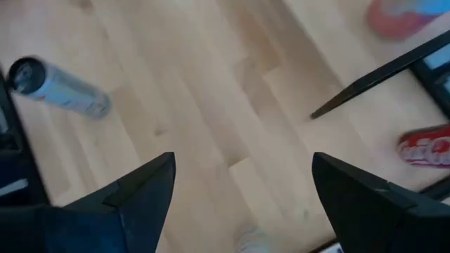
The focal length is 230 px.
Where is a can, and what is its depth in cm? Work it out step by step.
Pixel: (36, 78)
Edge pixels: (52, 104), (68, 73)
Size in pixels = √((68 − 52)² + (104 − 73)²) = 35 px
Real size ≈ 5.1 cm
Depth = focal length × real size ÷ size in pixels = 230 × 5.1 ÷ 35 = 33.5 cm
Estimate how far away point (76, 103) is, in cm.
36.7
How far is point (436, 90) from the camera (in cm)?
39.6
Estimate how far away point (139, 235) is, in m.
0.069
